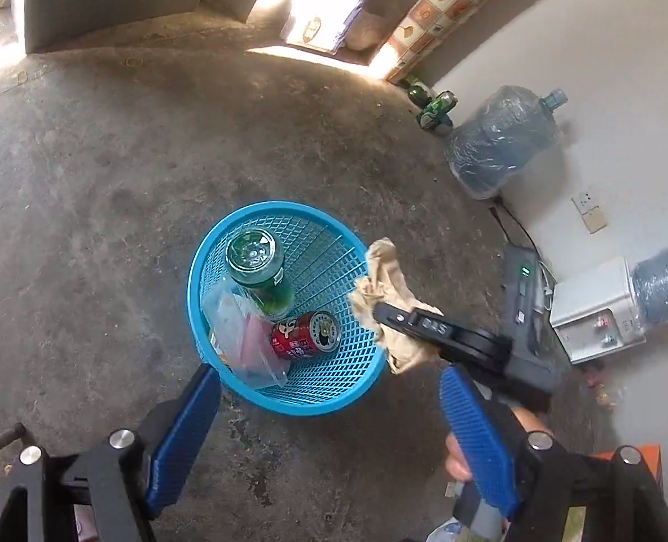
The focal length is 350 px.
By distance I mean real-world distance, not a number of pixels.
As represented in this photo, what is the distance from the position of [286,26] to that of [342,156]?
20.63 inches

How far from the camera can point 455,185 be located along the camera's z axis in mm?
1091

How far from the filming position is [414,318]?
9.76 inches

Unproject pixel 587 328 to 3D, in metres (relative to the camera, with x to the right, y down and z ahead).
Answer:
(0.954, 0.206, 1.040)

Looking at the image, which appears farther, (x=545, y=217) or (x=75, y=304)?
(x=545, y=217)

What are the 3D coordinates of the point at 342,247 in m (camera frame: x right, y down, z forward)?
(0.011, -0.032, 0.462)

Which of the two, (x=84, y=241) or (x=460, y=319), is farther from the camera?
(x=460, y=319)

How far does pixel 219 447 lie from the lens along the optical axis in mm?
458

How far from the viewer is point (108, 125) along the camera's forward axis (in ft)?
1.783

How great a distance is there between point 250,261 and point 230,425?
275 mm

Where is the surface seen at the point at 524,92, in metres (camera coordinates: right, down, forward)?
(0.604, -0.571, 0.871)

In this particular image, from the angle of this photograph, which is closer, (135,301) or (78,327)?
(78,327)

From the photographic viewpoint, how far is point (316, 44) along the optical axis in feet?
3.101

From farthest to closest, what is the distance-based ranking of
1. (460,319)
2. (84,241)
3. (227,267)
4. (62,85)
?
(460,319)
(62,85)
(84,241)
(227,267)

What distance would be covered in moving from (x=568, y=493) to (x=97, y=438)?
53.5cm

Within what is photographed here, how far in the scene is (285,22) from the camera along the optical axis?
0.924 meters

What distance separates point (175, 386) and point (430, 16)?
48.87 inches

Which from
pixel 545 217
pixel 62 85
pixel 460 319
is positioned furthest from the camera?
pixel 545 217

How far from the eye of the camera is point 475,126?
101.7 cm

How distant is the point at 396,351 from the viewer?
31.0 centimetres

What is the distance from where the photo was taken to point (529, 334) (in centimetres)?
20.7

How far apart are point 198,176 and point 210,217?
94mm

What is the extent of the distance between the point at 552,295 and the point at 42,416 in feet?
5.246
